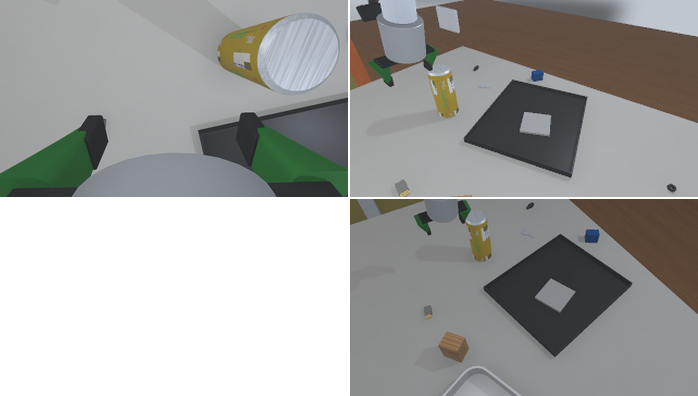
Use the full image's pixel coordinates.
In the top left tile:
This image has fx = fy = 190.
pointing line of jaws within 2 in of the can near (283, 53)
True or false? False
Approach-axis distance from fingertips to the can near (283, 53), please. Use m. 0.037 m
